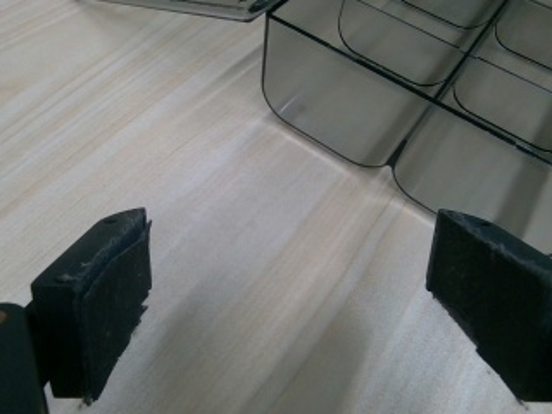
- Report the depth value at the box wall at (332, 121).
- about 14.6 cm
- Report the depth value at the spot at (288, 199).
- about 14.5 cm
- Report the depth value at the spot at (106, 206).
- about 13.4 cm
